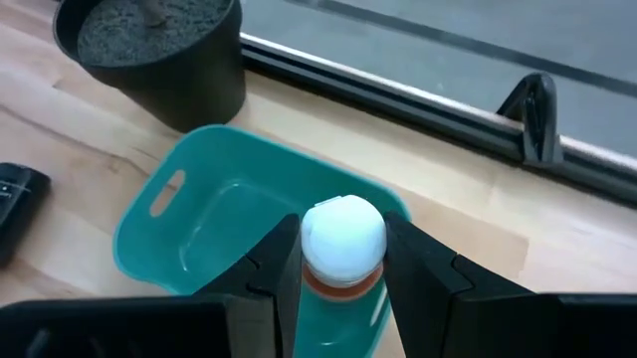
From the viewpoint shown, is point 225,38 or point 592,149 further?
point 592,149

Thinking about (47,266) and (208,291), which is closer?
(208,291)

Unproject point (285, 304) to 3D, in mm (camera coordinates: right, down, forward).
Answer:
(-7, 29, 72)

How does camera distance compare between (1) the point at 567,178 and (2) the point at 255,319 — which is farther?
(1) the point at 567,178

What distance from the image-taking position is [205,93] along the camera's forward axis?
23.4 cm

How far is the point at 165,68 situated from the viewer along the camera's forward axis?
0.631 feet

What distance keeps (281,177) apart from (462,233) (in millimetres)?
134

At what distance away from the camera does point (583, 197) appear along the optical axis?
0.233 metres

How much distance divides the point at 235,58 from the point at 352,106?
0.105 m

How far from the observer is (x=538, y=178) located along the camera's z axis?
9.51 inches

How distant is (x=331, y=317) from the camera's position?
206 mm

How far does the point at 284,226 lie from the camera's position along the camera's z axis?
9.4 cm

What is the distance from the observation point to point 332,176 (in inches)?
7.76

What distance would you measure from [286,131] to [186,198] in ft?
0.323

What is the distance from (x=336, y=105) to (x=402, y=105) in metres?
0.057

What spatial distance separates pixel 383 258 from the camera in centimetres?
9.9

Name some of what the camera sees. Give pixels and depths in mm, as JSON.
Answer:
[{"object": "small green bin", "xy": [214, 223], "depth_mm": 242}, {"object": "white cap", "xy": [344, 238], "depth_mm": 95}]

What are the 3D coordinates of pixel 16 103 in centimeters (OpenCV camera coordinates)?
(-29.3, -7.1, 31.2)
